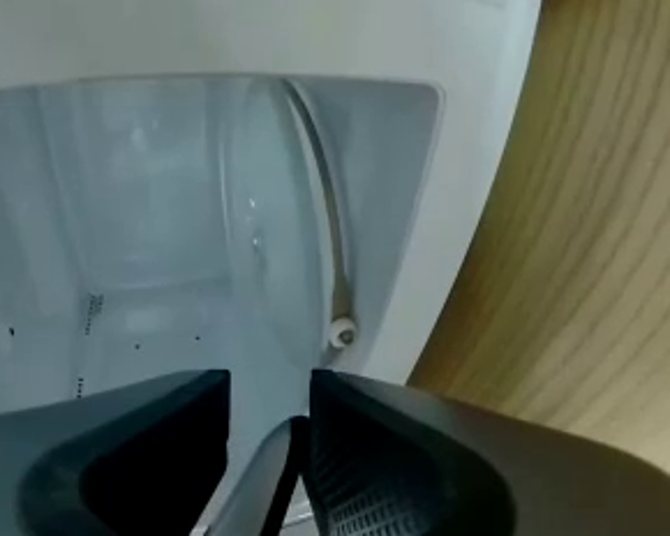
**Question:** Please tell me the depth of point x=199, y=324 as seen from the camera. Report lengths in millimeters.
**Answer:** 339 mm

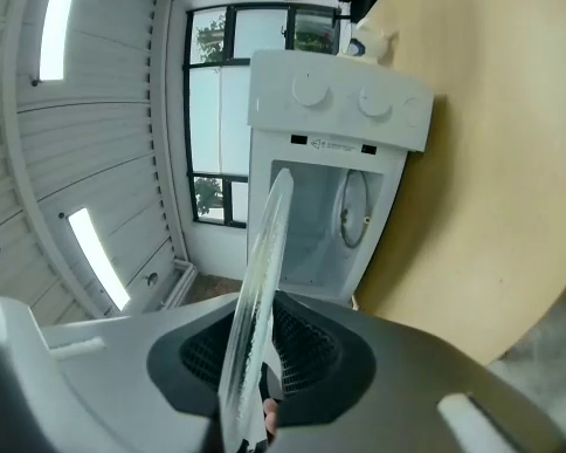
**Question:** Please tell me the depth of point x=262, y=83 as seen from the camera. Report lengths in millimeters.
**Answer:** 164 mm

